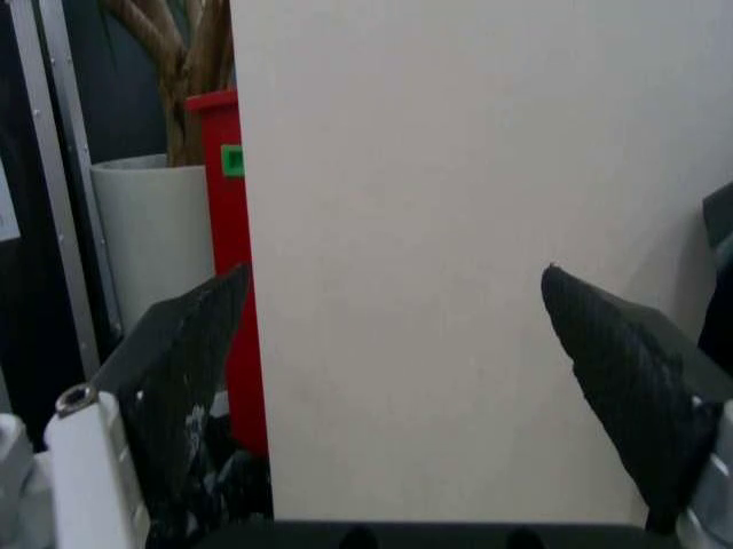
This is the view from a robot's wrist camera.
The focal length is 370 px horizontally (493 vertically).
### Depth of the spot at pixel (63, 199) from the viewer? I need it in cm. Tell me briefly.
Approximately 64.1 centimetres.

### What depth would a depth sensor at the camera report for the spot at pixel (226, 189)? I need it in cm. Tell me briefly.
62.3 centimetres from the camera.

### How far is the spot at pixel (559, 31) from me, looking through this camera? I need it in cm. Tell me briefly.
I'd estimate 34.1 centimetres.

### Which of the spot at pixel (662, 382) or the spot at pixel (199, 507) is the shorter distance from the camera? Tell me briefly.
The spot at pixel (662, 382) is nearer the lens.

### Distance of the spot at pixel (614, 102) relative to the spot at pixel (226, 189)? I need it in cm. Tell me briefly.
54.2 centimetres or so.

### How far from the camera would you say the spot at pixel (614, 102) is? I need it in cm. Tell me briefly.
I'd estimate 34.2 centimetres.

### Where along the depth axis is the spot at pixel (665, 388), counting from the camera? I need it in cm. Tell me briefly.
The camera is 7.8 centimetres from the spot at pixel (665, 388).

